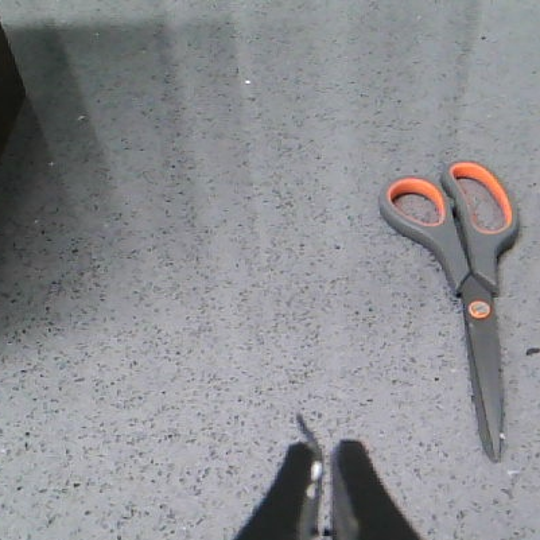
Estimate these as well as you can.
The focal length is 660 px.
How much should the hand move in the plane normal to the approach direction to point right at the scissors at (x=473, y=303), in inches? Shift 3.0 inches right and 1.8 inches down.
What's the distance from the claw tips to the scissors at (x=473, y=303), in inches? That's about 9.3 inches.
